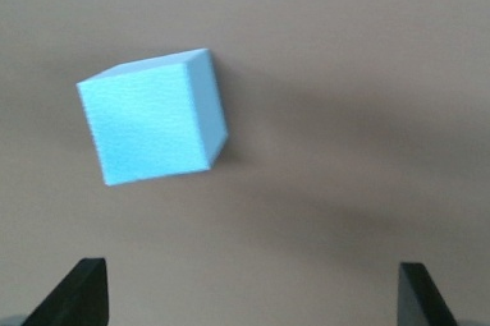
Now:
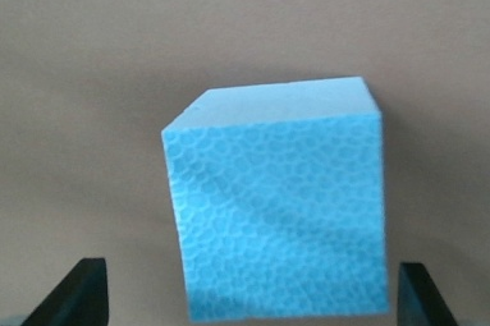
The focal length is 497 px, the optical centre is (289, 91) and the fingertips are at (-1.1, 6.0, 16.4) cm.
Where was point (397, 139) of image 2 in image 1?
[236, 84]
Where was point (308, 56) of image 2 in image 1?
[178, 39]
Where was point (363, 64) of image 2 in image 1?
[212, 41]
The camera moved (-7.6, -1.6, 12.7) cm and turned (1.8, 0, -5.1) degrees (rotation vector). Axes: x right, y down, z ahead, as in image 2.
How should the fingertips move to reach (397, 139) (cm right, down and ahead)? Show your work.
Same point in image 1: (236, 84)
Lens distortion: small
With the camera's turn undone = (236, 84) rotated by (-1.8, 0, 5.1) degrees = (236, 95)
Shift in x = 236 - 397 = -161 px
Pixels from centre = 236 - 289 = -53 px
Depth = (focal length * move right - pixels from centre * move ahead) / shift = (497 * (-7.6) - (-53) * 12.7) / (-161) = (-3777.2 - (-673.1)) / (-161) = -3104.1 / (-161) = 19.3 cm
Right of the camera = (x - centre x) * depth / focal length = (397 - 289) * 19.3 / 497 = 4.2 cm
Down from the camera = (y - centre y) * depth / focal length = (139 - 91) * 19.3 / 497 = 1.9 cm
Offset = (right, down, depth) - fingertips = (4.2, 1.9, 19.3) - (-1.1, 6.0, 16.4) = (5.3, -4.1, 2.9) cm
Would closing now pinch that exact spot? no
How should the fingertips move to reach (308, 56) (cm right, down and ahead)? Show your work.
Same point in image 1: (178, 39)
Lens distortion: small
With the camera's turn undone = (178, 39) rotated by (-1.8, 0, 5.1) degrees = (183, 45)
Shift in x = 183 - 308 = -125 px
Pixels from centre = 183 - 289 = -106 px
Depth = (focal length * move right - pixels from centre * move ahead) / shift = (497 * (-7.6) - (-106) * 12.7) / (-125) = (-3777.2 - (-1346.2)) / (-125) = -2431 / (-125) = 19.4 cm
Right of the camera = (x - centre x) * depth / focal length = (308 - 289) * 19.4 / 497 = 0.7 cm
Down from the camera = (y - centre y) * depth / focal length = (56 - 91) * 19.4 / 497 = -1.4 cm
Offset = (right, down, depth) - fingertips = (0.7, -1.4, 19.4) - (-1.1, 6.0, 16.4) = (1.8, -7.4, 3.0) cm
Would closing now pinch that exact spot? no
